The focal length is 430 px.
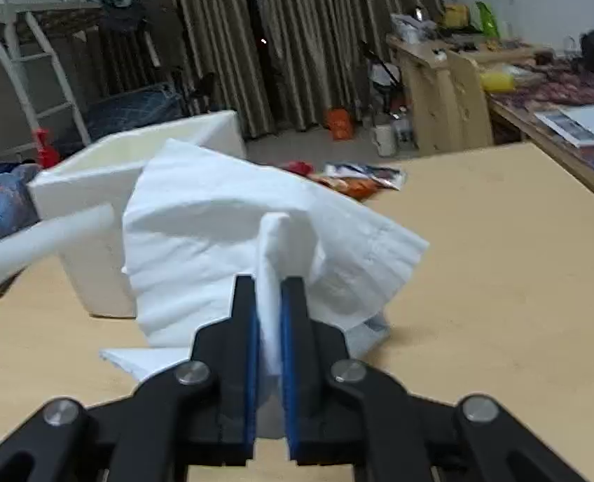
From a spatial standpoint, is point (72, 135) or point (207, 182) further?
point (72, 135)

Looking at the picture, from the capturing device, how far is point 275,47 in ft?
11.388

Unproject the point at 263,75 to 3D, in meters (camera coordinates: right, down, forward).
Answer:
(-0.298, -1.519, 3.736)

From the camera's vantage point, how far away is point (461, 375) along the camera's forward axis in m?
0.279

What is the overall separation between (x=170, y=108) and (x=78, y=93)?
0.988 meters

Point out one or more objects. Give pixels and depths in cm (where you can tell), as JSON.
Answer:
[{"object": "foam strip", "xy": [50, 237]}, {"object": "box", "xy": [127, 164]}, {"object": "white tissue cloth", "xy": [225, 241], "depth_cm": 13.6}, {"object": "table", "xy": [548, 296], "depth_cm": 32.0}]

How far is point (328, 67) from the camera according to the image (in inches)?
136.60

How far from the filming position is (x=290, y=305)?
10.3 cm

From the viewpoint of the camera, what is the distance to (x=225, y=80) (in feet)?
11.993

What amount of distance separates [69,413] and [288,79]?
3.786 meters

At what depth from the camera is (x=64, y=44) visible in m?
3.280

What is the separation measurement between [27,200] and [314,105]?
105.09 inches

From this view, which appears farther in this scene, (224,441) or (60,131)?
(60,131)

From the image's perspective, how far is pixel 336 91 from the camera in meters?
3.574

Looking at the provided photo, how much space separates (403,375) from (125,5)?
10.292ft

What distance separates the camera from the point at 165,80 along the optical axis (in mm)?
3558

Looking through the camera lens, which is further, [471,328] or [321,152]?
[321,152]

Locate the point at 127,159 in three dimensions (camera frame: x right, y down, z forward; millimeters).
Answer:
(-206, -97, 489)
